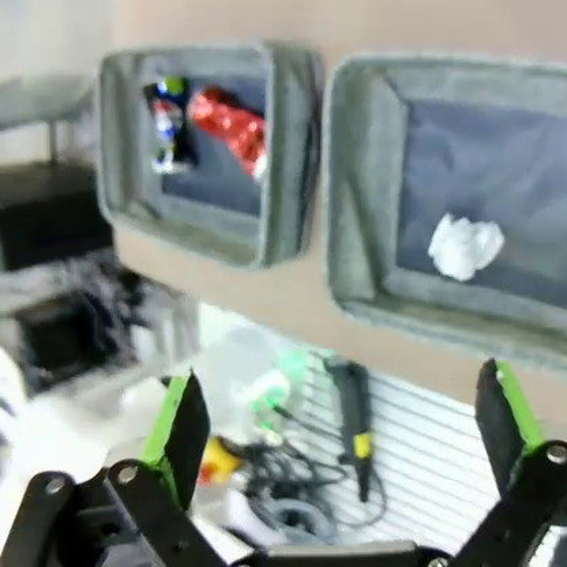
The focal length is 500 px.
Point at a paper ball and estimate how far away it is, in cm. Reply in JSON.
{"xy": [465, 247], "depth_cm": 40.1}
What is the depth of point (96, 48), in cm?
206.9
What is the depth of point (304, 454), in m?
0.814
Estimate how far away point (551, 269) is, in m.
0.388
